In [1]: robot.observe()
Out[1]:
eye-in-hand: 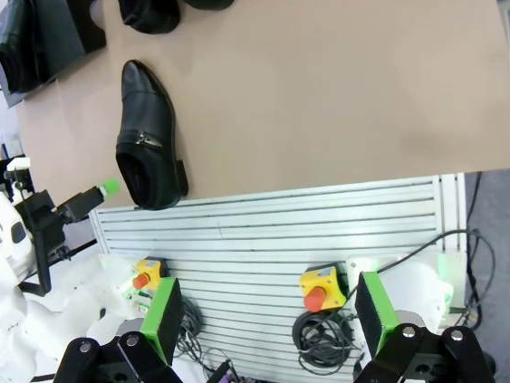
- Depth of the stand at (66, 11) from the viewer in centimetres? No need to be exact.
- around 49 centimeters
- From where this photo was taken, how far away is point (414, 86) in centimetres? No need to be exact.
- around 38 centimeters
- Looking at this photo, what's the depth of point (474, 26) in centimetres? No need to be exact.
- around 31 centimeters
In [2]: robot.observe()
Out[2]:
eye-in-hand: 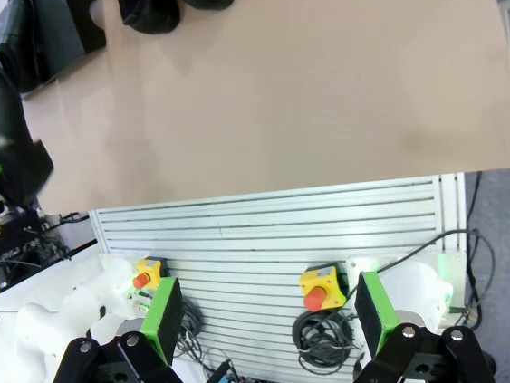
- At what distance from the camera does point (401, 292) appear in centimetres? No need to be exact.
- around 52 centimeters
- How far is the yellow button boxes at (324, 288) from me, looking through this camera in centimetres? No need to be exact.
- around 61 centimeters
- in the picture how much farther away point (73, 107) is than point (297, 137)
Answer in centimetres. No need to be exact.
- around 21 centimeters
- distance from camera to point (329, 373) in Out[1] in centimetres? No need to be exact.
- around 72 centimeters
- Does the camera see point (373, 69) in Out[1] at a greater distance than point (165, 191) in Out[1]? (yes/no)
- no
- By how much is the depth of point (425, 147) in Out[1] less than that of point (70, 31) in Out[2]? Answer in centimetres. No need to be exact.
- 12 centimeters
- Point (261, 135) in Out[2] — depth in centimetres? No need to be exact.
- around 50 centimeters
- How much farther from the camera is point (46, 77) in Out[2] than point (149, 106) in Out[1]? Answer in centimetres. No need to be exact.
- 8 centimeters
